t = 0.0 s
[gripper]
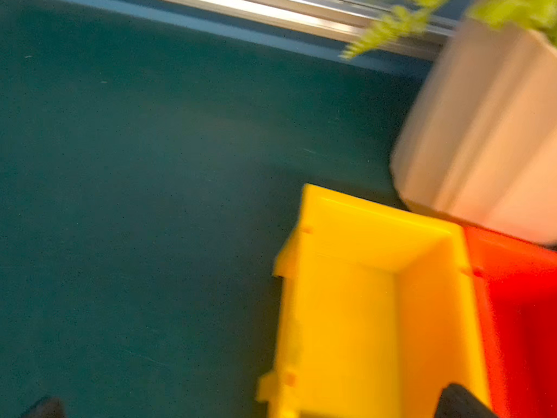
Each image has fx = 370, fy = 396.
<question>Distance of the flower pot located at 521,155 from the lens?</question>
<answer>0.252 meters</answer>
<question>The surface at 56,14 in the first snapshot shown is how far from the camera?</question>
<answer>0.377 meters</answer>
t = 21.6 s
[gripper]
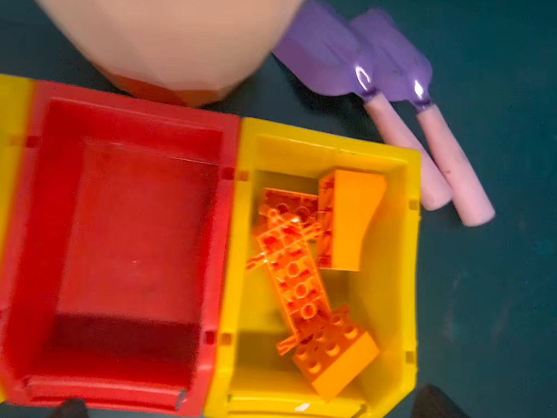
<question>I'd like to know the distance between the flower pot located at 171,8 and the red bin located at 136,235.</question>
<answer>0.174 meters</answer>
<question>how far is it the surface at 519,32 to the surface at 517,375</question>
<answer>0.300 meters</answer>
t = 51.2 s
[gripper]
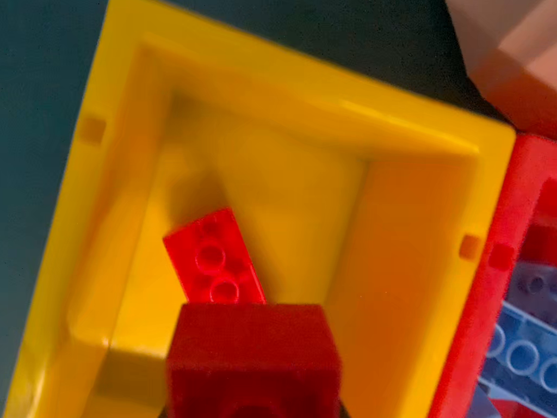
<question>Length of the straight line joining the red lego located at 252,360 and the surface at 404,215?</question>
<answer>0.096 meters</answer>
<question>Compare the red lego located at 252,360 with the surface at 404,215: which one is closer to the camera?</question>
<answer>The red lego located at 252,360</answer>
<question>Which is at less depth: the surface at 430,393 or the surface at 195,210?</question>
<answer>The surface at 430,393</answer>
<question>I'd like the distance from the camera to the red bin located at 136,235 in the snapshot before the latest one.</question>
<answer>0.269 meters</answer>
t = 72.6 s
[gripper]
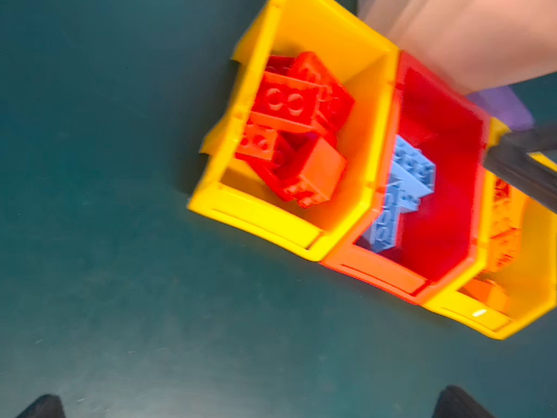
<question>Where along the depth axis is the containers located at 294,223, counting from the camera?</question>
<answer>0.291 meters</answer>
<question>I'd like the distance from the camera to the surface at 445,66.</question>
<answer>0.341 meters</answer>
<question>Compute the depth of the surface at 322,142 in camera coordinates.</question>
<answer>0.289 meters</answer>
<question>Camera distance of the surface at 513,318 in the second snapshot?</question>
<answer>0.345 meters</answer>
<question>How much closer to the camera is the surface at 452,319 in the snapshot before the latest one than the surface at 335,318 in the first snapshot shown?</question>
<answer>0.186 meters</answer>
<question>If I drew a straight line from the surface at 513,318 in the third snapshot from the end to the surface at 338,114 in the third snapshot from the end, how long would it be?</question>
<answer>0.226 meters</answer>
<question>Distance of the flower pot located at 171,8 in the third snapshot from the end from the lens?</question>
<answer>0.138 meters</answer>
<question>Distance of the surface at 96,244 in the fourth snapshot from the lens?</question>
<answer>0.255 meters</answer>
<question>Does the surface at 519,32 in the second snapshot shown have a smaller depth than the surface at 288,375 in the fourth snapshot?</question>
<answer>No</answer>
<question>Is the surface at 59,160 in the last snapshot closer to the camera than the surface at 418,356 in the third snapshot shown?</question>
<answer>No</answer>
